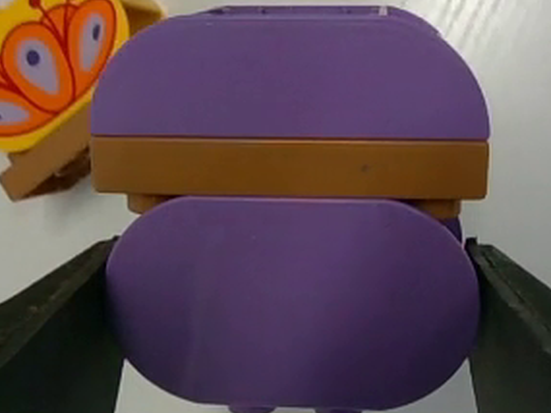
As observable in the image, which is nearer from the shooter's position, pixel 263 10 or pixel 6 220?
pixel 263 10

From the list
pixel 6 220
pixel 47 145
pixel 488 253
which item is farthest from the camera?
pixel 6 220

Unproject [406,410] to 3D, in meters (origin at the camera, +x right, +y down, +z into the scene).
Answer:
(0.042, 0.064, 0.239)

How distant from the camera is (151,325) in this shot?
0.424 feet

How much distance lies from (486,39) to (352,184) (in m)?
0.121

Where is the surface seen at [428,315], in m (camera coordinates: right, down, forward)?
(0.025, 0.017, 0.121)

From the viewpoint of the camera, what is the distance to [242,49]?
0.371ft

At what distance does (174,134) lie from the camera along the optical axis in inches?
4.66

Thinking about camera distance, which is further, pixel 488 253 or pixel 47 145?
pixel 47 145

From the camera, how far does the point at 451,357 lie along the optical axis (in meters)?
0.124

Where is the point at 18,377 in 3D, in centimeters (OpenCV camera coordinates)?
(-3.1, 2.1, 9.6)

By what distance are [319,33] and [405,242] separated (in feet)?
0.114

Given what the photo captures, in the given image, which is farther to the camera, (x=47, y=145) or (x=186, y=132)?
(x=47, y=145)

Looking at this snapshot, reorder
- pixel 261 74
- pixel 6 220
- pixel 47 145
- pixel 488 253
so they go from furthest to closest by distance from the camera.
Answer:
pixel 6 220 → pixel 47 145 → pixel 488 253 → pixel 261 74

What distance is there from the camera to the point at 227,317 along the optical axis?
12.6 centimetres

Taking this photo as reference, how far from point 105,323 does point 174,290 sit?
0.015 meters

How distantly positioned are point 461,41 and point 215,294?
13.0 centimetres

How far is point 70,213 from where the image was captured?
0.262 meters

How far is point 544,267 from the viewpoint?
222mm

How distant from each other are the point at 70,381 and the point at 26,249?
163mm

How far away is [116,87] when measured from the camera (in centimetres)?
11.8

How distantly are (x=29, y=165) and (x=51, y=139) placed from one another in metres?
0.011

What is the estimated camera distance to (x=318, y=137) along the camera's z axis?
0.115 meters
